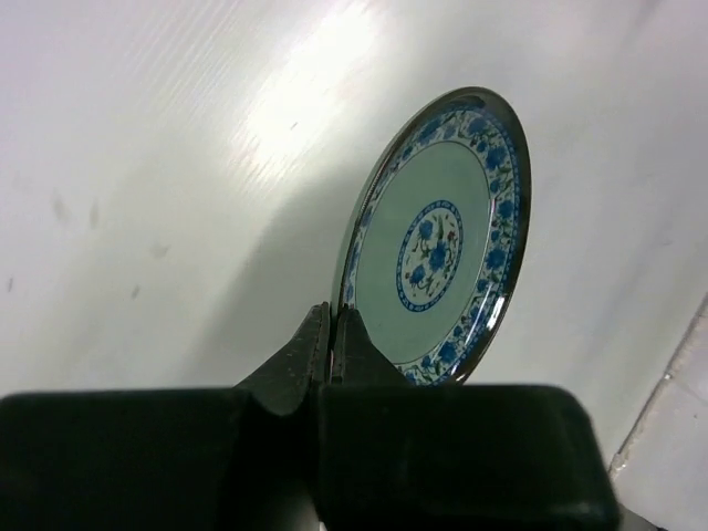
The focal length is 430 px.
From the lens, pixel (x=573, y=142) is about 342 millimeters away.
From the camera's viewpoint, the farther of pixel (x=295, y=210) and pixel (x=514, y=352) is pixel (x=514, y=352).
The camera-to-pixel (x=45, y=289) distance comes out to 242 millimeters.
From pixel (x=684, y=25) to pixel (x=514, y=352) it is 312 millimeters.
